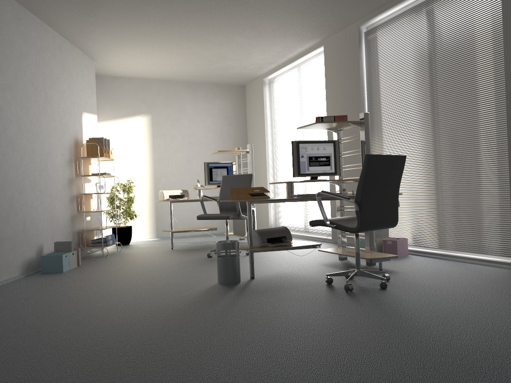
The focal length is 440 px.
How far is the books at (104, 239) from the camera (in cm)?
635.1
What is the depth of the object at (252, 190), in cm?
426.5
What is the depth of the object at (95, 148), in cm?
630.1
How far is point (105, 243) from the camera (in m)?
6.314
